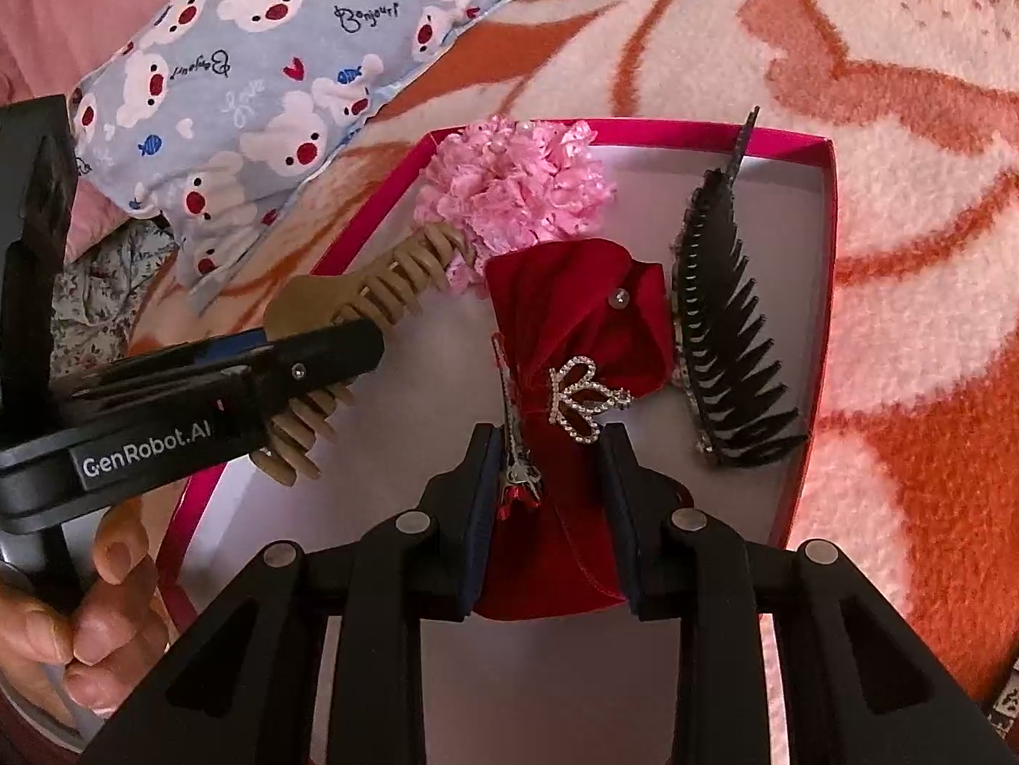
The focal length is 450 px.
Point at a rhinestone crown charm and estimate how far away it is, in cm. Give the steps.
Pixel: (584, 397)
Opposite edges: (555, 426), (596, 379)
Apparent span = √((596 - 555)² + (426 - 379)²) = 62 px
Real span ≈ 1.9 cm
Distance from the camera = focal length × real span / apparent span = 450 × 1.9 / 62 = 13.8 cm
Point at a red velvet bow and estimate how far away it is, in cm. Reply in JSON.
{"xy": [580, 317], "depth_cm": 13.8}
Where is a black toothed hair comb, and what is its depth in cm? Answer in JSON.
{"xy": [729, 346], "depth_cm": 11.4}
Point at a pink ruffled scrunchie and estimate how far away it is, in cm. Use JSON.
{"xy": [518, 186], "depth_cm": 16.6}
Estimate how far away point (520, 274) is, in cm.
16.1
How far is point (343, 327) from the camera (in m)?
0.141
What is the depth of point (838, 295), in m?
0.134
